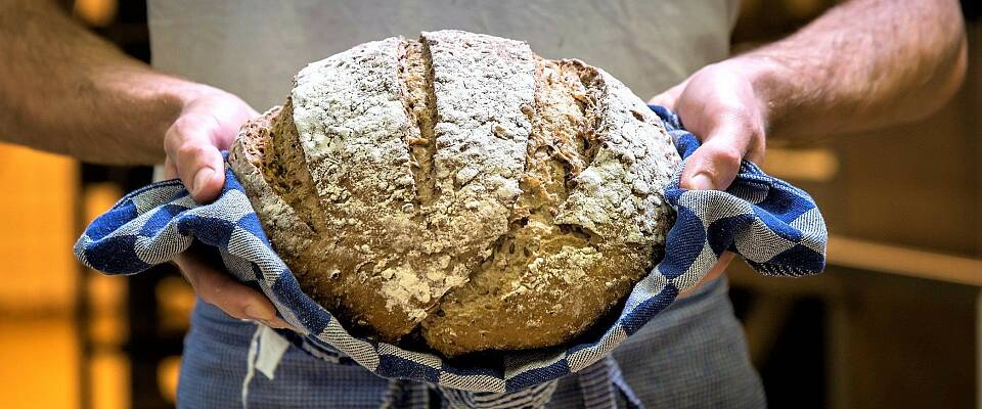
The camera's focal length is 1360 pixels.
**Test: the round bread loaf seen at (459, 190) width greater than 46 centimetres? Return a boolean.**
False

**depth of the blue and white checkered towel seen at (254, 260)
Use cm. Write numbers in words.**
Eighty-four centimetres.

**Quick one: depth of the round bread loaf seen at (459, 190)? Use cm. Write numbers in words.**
Eighty-seven centimetres.

